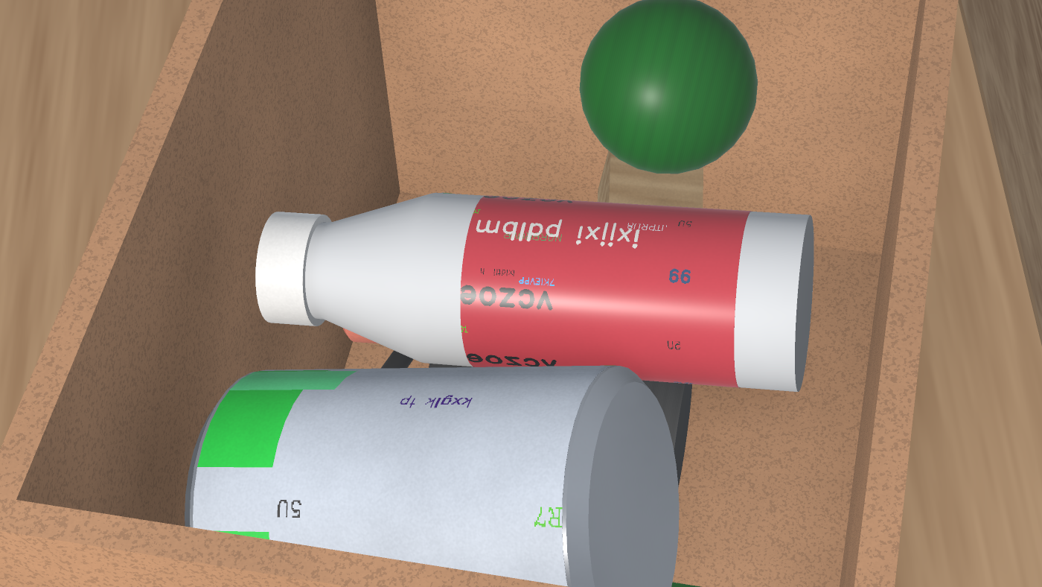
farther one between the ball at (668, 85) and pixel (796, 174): Pixel (796, 174)
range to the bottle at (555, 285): 527 millimetres
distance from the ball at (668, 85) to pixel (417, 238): 139 millimetres
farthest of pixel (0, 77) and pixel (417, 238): Pixel (0, 77)
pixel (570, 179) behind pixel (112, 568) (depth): 316 millimetres
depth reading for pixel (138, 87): 849 millimetres
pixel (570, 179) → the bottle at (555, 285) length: 256 millimetres
